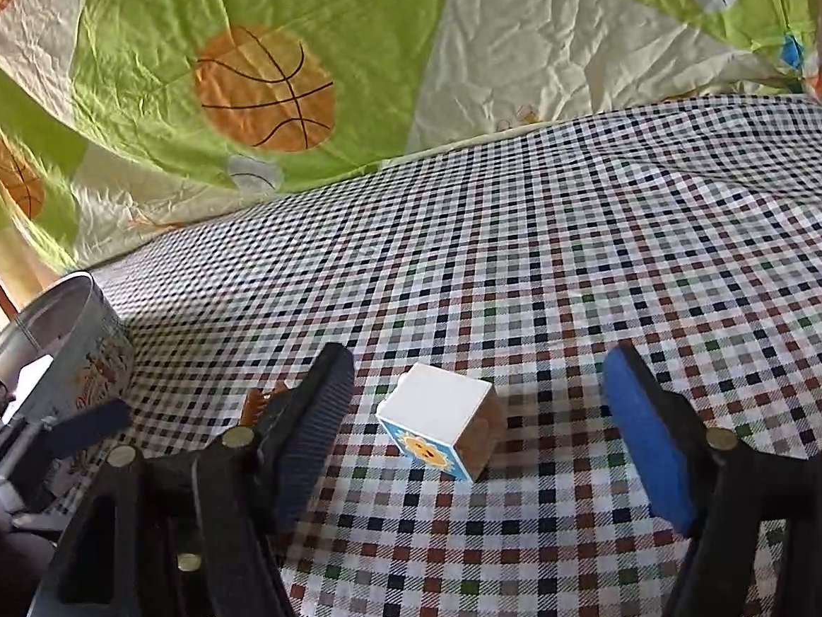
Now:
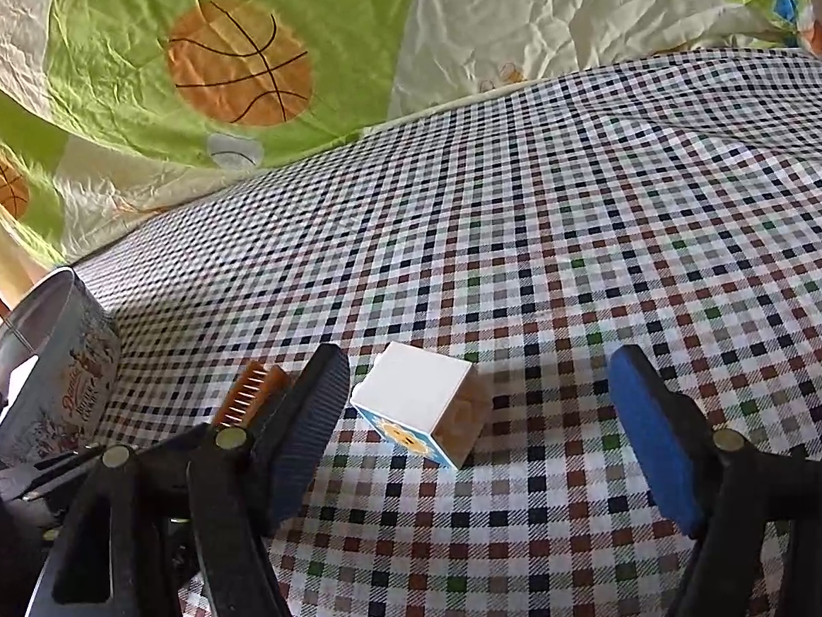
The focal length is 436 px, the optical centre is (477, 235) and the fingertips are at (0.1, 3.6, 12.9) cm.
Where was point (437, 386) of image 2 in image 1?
[459, 403]
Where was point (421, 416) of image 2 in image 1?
[444, 430]
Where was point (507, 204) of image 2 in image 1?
[522, 240]
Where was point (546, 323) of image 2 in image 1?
[558, 351]
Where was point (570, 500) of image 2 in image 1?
[578, 511]
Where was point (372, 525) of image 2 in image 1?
[390, 532]
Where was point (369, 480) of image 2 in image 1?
[388, 490]
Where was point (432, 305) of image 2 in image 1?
[450, 332]
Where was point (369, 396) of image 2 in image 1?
[393, 412]
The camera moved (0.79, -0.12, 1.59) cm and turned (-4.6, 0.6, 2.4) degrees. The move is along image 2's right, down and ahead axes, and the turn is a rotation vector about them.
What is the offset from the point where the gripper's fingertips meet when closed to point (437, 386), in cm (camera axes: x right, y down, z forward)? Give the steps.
In image 1: (459, 403)
Lens distortion: too large to triangulate
Estimated depth ≈ 14.2 cm
Right of the camera ≈ -1.4 cm
Down from the camera ≈ 5.1 cm
From the fingertips = (right, down, depth) − fingertips = (-1.4, 5.1, 14.2) − (0.1, 3.6, 12.9) = (-1.5, 1.5, 1.3) cm
Would the fingertips close on that exact spot? maybe
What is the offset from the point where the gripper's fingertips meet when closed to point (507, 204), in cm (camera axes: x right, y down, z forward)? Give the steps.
In image 1: (522, 240)
Lens distortion: small
With the camera's turn undone = (522, 240) rotated by (4.6, -0.6, -2.4) degrees = (517, 203)
Parallax in x = 517 − 507 = 10 px
Pixels from centre = 517 − 477 = 40 px
Depth = (focal length × move right − pixels from centre × move ahead) / parallax = (436 × 0.79 − 40 × 1.59) / 10 = (344.44 − 63.6) / 10 = 280.84 / 10 = 28.1 cm
Right of the camera = (x − centre x) × depth / focal length = (507 − 477) × 28.1 / 436 = 1.9 cm
Down from the camera = (y − centre y) × depth / focal length = (204 − 235) × 28.1 / 436 = -2.0 cm
From the fingertips = (right, down, depth) − fingertips = (1.9, -2.0, 28.1) − (0.1, 3.6, 12.9) = (1.8, -5.6, 15.2) cm
Would the fingertips close on that exact spot? no
